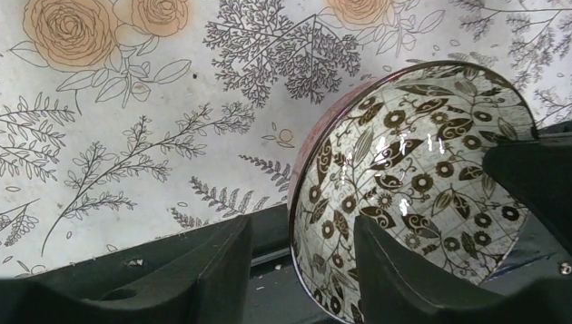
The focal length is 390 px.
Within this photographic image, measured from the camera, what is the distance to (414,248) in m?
0.201

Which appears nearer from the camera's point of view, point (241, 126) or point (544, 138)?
point (544, 138)

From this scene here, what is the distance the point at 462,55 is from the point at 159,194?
0.646 ft

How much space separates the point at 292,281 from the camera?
0.236m

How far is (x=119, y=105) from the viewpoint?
20.1cm

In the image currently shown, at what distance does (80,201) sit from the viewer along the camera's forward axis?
205 millimetres

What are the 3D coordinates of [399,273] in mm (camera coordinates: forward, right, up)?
(85, 26, -25)

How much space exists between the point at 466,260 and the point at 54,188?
0.209 m

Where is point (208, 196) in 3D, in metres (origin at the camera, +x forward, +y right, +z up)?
(0.218, -0.042, -0.019)

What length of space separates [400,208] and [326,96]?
7.5 cm

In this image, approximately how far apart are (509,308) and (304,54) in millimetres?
191

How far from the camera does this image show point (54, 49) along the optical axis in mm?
191

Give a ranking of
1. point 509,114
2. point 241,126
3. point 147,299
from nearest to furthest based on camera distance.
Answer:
point 147,299
point 509,114
point 241,126

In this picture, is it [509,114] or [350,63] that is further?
[350,63]

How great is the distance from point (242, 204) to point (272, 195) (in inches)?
0.70

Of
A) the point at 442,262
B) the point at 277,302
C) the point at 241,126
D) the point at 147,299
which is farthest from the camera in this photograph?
the point at 277,302

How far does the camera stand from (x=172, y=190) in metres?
0.213

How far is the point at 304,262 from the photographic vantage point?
162 millimetres

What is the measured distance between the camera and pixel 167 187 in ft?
0.697

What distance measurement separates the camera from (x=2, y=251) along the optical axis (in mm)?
201

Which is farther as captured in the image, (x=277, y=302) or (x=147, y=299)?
(x=277, y=302)

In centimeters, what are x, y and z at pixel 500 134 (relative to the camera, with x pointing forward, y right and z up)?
(16.7, 9.6, 1.2)
